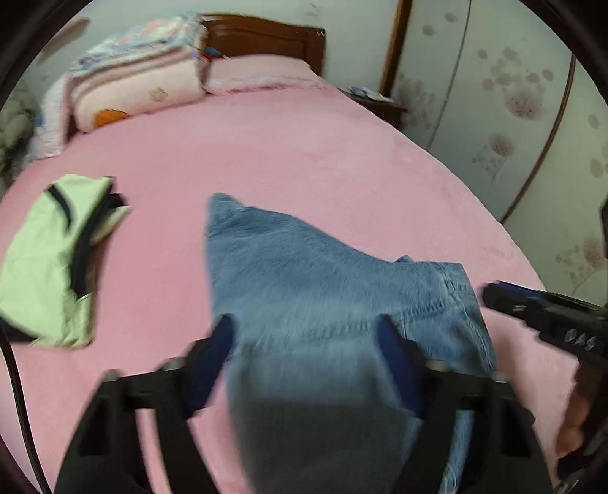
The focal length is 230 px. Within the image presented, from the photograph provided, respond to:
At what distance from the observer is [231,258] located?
25.9 cm

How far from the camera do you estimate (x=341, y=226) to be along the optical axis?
0.33 meters

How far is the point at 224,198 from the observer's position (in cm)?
33.1

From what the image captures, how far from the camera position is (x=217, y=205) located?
321 mm

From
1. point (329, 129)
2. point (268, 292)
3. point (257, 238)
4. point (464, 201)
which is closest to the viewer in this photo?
point (268, 292)

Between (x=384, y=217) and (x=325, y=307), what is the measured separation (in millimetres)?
201

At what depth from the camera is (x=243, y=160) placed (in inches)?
16.58

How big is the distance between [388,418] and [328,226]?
248mm

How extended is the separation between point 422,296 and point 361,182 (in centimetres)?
25.4

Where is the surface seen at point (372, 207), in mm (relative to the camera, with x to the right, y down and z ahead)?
(113, -82, 363)

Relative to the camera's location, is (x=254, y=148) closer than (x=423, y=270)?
No

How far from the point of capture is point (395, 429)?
0.477 feet

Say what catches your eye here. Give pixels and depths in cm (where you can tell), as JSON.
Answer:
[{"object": "pink bed", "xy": [265, 151], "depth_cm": 45.5}, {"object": "nightstand", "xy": [380, 106], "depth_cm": 121.0}, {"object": "pillow", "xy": [262, 72], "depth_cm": 90.4}, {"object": "wooden headboard", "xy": [265, 38]}]

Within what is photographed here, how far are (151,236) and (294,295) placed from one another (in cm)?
21.7

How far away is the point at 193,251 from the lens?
268 millimetres

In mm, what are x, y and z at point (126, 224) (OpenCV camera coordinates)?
(-271, -51, 284)

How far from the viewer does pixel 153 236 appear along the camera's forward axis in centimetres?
27.6

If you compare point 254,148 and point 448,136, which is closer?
point 254,148
